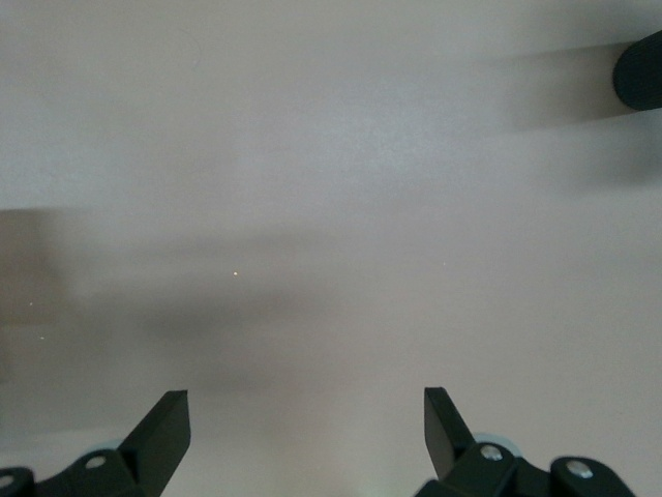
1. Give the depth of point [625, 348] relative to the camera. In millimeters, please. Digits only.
621
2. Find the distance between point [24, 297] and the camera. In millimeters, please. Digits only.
596
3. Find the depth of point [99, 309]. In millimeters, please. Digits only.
601
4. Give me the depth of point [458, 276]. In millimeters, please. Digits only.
598
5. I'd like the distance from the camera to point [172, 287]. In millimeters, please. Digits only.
597
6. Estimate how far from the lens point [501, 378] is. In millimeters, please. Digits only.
627
